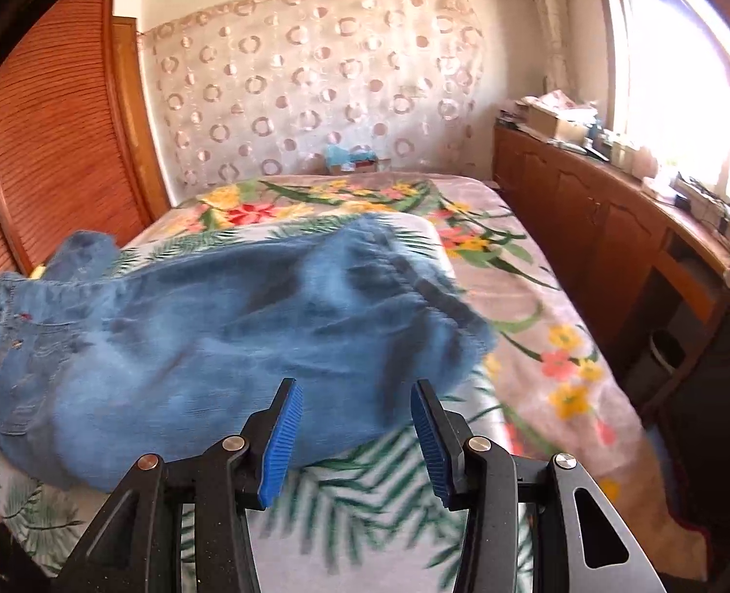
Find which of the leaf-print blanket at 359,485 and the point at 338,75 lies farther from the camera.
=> The point at 338,75 is the more distant one.
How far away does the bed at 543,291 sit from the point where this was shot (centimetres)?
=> 70.0cm, roughly.
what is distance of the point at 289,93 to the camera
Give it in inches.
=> Maybe 66.1in.
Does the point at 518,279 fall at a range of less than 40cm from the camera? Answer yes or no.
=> no
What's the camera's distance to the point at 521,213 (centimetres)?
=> The depth is 157.5cm.
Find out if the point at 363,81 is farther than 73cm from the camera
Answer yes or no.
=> yes
